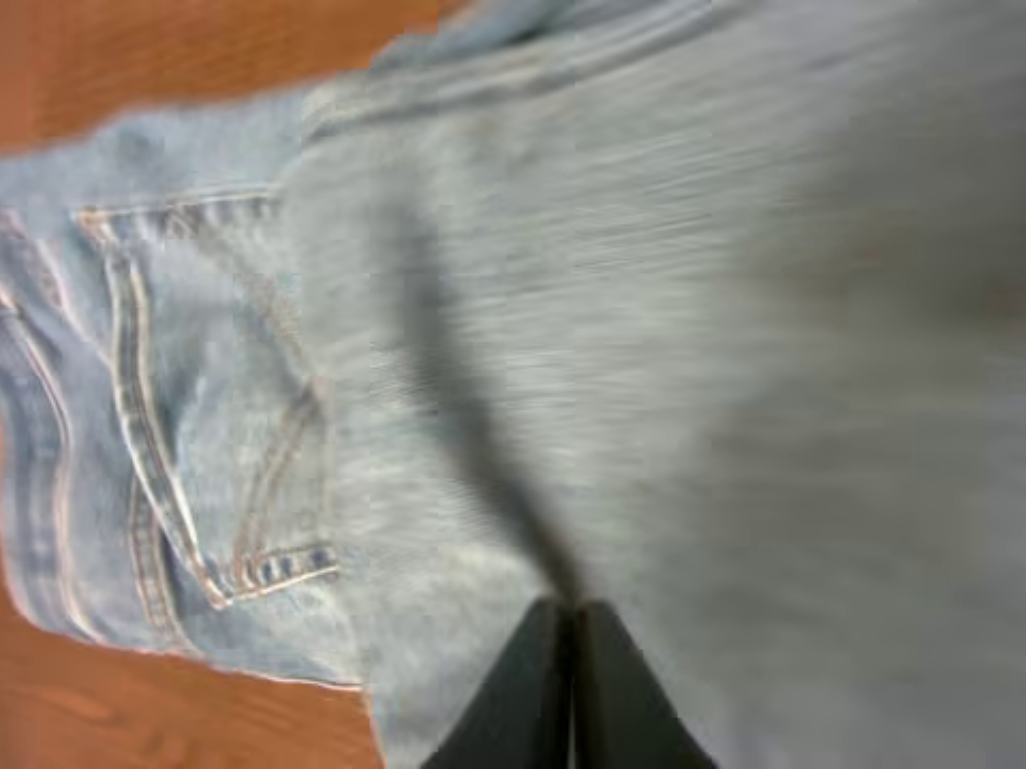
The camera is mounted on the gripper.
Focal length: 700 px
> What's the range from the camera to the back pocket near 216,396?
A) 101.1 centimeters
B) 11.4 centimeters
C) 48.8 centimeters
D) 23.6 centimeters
D
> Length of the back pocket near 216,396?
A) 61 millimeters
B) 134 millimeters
B
